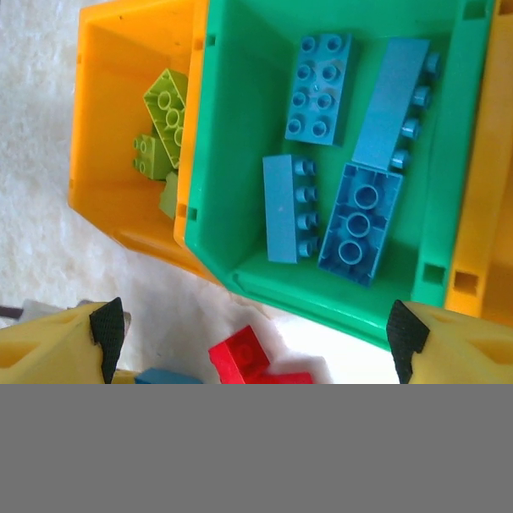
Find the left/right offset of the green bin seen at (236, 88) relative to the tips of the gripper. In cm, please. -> Left 0.9 centimeters
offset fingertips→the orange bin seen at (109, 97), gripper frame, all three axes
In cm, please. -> Left 10.7 centimeters, up 3.0 centimeters and forward 18.5 centimeters
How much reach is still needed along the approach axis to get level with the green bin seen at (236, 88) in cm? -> 11.6 centimeters
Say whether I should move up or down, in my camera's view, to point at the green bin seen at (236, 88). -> Up
